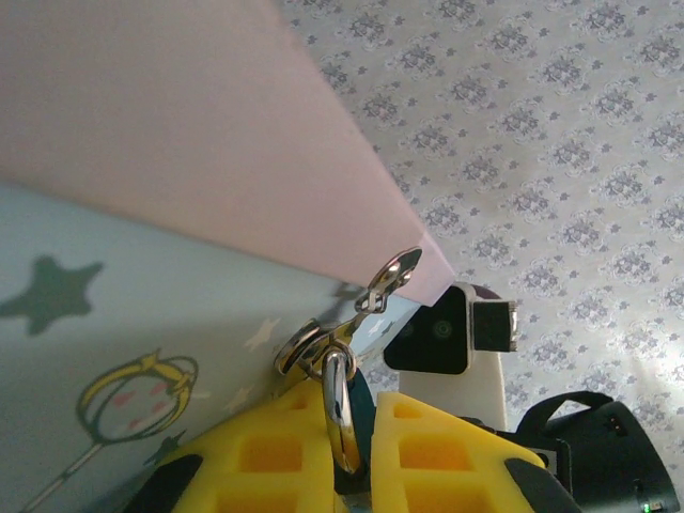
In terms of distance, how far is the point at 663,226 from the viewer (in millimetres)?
598

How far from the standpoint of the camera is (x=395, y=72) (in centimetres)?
61.0

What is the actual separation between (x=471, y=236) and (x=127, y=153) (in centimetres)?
62.9

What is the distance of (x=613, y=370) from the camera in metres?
0.630

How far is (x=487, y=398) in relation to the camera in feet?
0.643

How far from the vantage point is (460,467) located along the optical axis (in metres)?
0.069

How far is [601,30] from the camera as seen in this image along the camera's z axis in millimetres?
576

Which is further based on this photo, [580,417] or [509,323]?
[580,417]

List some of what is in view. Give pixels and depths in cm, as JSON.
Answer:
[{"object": "tiny dark blue-teal padlock", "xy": [360, 398], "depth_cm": 8.5}]

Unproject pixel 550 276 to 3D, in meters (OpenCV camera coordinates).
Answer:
(0.304, 0.028, 0.623)

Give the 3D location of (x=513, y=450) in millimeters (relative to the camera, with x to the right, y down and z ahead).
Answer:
(26, 30, 65)

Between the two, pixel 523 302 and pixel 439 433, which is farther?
pixel 523 302

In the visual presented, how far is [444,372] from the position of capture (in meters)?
0.196

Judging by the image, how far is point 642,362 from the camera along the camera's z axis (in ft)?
2.048

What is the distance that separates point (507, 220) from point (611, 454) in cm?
44.6

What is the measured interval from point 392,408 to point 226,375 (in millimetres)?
33

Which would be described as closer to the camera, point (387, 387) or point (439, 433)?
point (439, 433)

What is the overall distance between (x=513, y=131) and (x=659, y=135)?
0.661 feet
